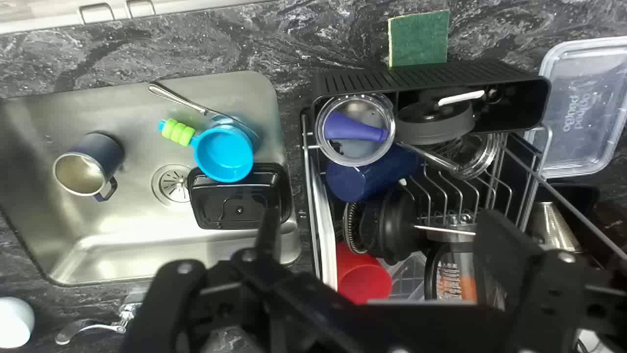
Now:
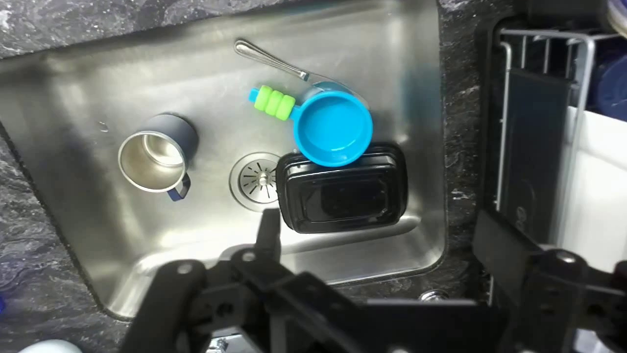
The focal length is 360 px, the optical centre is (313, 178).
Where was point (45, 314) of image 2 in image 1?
[2, 278]
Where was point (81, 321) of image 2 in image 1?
[29, 285]
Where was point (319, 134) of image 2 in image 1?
[215, 157]
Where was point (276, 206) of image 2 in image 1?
[189, 205]
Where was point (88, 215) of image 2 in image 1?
[36, 206]
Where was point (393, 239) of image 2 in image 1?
[278, 238]
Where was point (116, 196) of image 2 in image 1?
[58, 191]
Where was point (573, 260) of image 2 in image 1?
on the gripper
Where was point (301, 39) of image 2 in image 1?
[200, 86]
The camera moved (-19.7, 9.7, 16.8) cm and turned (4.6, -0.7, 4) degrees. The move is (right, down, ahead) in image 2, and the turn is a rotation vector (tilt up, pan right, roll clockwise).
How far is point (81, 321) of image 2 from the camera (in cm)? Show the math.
Same point in image 1: (29, 285)
Lens distortion: small
Without the rotation = (29, 285) rotated by (-4.6, 0.7, -4) degrees = (37, 336)
Disparity in x = 37 - 81 = -44 px
Pixels from centre = 37 - 313 = -276 px
Depth = (focal length · move right - pixels from centre · move ahead) / disparity = (360 · (-19.7) - (-276) · 16.8) / (-44) = (-7092 - (-4636.8)) / (-44) = -2455.2 / (-44) = 55.8 cm
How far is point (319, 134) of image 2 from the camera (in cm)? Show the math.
Same point in image 1: (215, 157)
Lens distortion: small
Without the rotation = (215, 157) rotated by (-4.6, 0.7, -4) degrees = (220, 193)
Disparity in x = 220 - 319 = -99 px
Pixels from centre = 220 - 313 = -93 px
Depth = (focal length · move right - pixels from centre · move ahead) / disparity = (360 · (-19.7) - (-93) · 16.8) / (-99) = (-7092 - (-1562.4)) / (-99) = -5529.6 / (-99) = 55.9 cm
